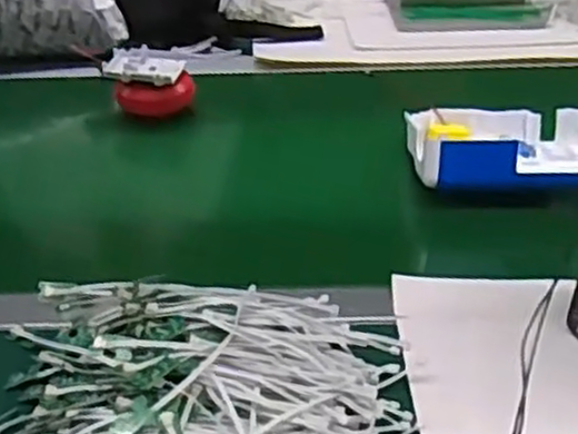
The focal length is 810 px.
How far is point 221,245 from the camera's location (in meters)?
1.67

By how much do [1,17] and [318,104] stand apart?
759mm

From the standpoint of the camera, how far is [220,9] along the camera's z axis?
105.9cm

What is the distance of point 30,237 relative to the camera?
1357 mm

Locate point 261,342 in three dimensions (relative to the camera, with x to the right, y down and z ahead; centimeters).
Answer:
(-2.0, 8.9, 58.2)

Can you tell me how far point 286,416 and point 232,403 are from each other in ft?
0.12

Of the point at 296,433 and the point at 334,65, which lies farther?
the point at 334,65

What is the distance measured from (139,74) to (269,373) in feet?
1.41

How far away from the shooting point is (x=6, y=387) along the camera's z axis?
58.1cm

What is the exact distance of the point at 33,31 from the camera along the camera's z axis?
0.96 meters

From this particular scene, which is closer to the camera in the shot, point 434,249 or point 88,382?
point 88,382

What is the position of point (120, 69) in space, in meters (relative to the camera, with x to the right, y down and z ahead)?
(-0.185, -0.161, 0.875)

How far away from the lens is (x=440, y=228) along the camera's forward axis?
2.589 ft

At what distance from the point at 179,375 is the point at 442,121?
433mm

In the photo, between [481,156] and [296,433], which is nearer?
[296,433]

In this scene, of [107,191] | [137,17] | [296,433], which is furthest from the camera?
[107,191]

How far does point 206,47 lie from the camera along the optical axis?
3.379 ft

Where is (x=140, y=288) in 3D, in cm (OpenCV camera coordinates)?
(-11.5, 5.5, 62.4)

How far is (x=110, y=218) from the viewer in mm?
1488

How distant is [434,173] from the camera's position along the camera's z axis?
748 mm

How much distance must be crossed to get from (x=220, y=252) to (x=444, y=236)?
93.0 centimetres

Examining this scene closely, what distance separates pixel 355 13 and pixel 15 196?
620 mm

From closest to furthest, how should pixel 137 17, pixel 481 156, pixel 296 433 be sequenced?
pixel 296 433 → pixel 481 156 → pixel 137 17
